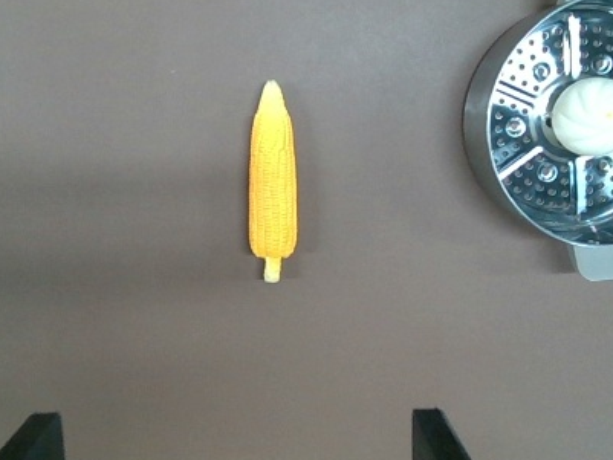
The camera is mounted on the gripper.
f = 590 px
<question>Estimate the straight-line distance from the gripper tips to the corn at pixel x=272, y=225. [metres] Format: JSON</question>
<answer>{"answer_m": 0.433}</answer>
